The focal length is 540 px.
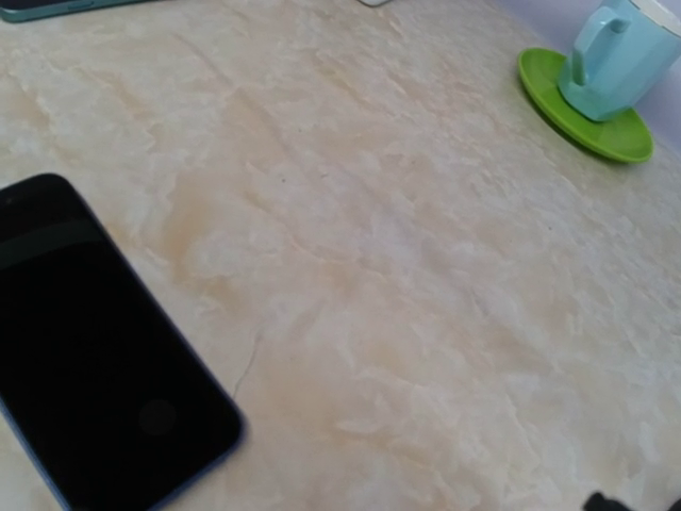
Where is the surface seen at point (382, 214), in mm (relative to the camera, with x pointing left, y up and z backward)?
(-26, 23, -299)

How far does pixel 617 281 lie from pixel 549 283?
0.068 m

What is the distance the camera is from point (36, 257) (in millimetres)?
202

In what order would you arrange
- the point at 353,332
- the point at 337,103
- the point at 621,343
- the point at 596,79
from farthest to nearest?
the point at 596,79, the point at 337,103, the point at 621,343, the point at 353,332

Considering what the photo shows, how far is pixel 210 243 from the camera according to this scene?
24.7 centimetres

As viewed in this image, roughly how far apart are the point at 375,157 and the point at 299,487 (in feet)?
0.658

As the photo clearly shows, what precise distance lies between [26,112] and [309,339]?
186mm

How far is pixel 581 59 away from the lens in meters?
0.406

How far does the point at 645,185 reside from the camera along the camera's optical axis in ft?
1.456

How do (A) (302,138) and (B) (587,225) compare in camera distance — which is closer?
(A) (302,138)

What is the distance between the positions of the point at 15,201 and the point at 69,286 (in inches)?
1.94

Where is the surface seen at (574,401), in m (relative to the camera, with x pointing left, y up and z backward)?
(-0.126, -0.077, -0.267)

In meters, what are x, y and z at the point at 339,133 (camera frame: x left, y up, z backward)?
(-0.003, 0.075, -0.328)

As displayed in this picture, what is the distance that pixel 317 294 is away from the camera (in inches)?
9.89

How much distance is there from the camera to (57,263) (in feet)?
0.668

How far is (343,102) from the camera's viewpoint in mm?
349

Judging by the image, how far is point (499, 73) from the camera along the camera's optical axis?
0.462 meters

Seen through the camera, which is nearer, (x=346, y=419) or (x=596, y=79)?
(x=346, y=419)

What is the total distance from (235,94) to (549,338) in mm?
231

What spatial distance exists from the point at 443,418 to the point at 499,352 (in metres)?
0.055

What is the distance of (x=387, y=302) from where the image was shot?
26.3 centimetres

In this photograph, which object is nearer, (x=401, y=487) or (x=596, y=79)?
(x=401, y=487)

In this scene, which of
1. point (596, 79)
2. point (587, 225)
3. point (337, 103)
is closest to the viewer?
point (337, 103)
